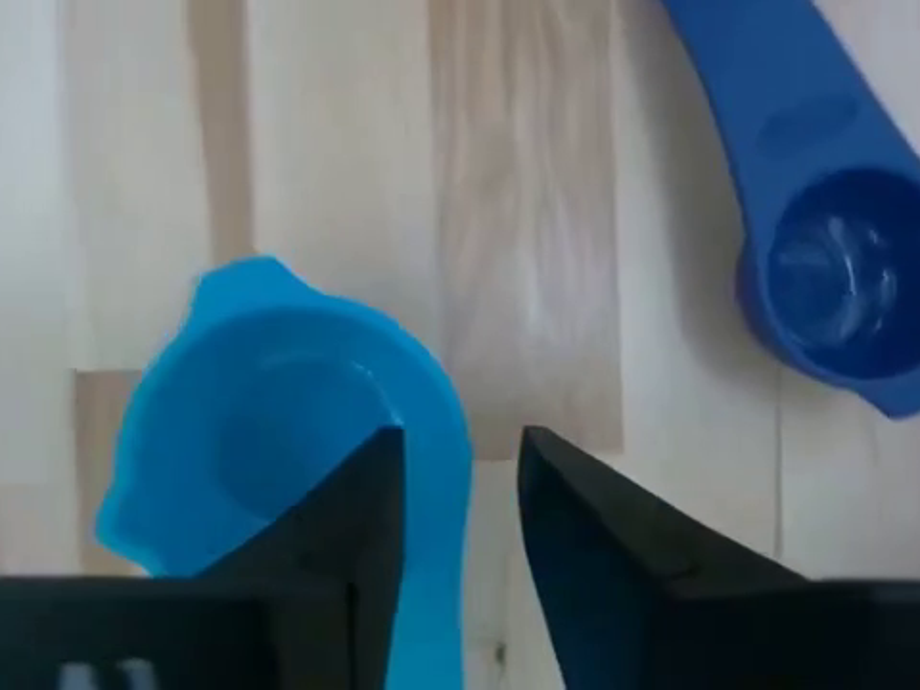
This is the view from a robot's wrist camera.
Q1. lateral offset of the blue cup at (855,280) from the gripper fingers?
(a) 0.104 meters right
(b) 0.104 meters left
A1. a

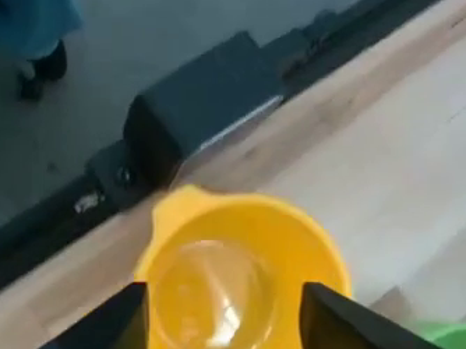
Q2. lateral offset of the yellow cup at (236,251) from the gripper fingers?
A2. 0.011 meters right.

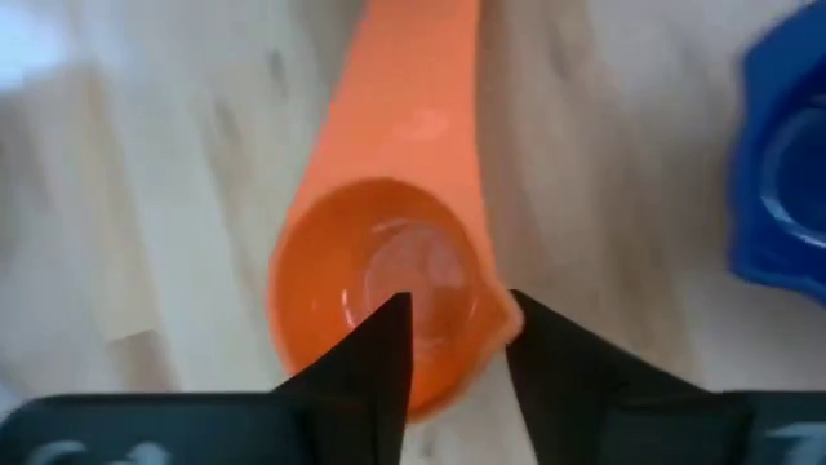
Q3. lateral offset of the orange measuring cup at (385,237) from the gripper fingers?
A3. 0.019 meters left.

